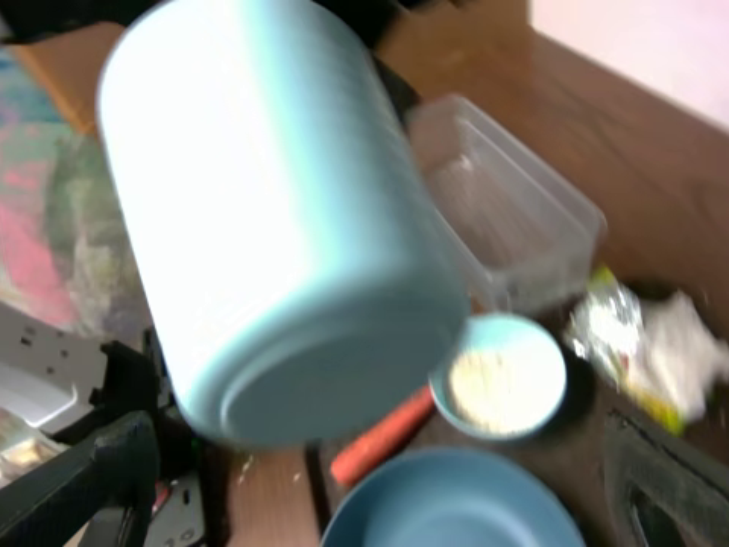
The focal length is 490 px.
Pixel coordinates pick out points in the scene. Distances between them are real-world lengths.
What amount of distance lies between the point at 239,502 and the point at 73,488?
463mm

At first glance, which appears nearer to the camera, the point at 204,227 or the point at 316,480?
the point at 204,227

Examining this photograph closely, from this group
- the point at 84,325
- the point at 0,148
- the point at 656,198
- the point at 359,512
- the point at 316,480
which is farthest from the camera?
the point at 84,325

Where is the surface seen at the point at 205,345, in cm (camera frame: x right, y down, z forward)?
(-2.5, 1.1, 7.8)

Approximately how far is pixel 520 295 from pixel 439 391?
124mm

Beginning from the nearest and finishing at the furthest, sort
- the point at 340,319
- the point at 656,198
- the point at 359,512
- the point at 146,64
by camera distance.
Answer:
the point at 340,319
the point at 146,64
the point at 359,512
the point at 656,198

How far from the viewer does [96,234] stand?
3.146 ft

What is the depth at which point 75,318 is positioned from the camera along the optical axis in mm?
1070

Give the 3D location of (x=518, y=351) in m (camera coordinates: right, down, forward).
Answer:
(0.147, 0.074, 0.465)

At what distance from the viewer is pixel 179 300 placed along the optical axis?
8.3cm

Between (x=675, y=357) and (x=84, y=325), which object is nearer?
(x=675, y=357)

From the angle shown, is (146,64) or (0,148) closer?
(146,64)

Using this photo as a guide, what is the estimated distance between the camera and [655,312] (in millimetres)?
461

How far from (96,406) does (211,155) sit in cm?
38.8

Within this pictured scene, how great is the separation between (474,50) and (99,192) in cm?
75.1

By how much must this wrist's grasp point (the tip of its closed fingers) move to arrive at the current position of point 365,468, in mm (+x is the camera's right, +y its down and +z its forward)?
(-2, 141, 348)

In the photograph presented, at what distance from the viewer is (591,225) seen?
18.09 inches

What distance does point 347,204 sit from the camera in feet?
0.271

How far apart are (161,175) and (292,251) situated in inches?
1.32

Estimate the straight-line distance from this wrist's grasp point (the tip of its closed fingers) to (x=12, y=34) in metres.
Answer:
0.226

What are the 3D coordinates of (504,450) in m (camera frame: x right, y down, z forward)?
(0.125, 0.158, 0.435)

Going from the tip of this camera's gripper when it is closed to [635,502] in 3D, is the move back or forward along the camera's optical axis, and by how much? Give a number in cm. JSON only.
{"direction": "back", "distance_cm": 2.3}

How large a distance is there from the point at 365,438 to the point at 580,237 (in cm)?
27.5

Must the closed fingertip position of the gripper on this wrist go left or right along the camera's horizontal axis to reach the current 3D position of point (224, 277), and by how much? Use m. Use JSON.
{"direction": "left", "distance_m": 0.025}

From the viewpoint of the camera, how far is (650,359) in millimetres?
423

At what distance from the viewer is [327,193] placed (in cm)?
8.2

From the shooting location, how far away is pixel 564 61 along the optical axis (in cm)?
83.0
